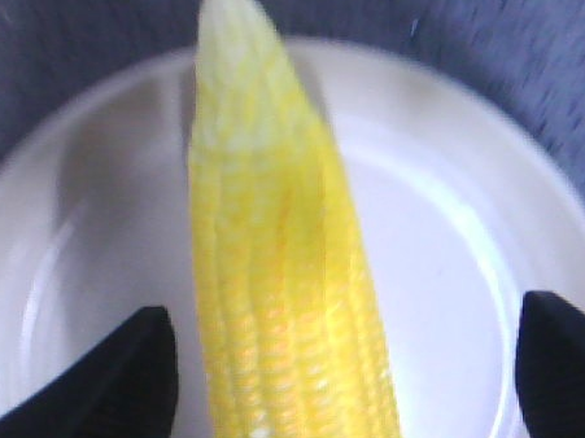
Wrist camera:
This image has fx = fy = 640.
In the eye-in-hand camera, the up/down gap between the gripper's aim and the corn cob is 28mm down.
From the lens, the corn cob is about 142mm away.
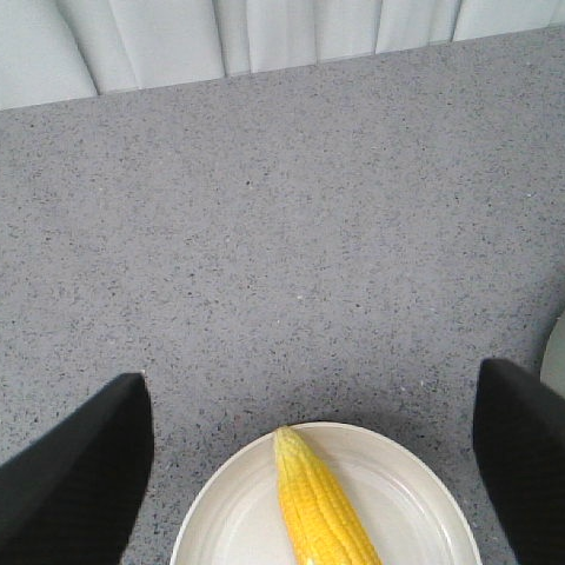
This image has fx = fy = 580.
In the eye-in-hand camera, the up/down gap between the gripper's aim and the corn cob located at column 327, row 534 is 200mm down.
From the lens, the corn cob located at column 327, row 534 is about 336mm away.
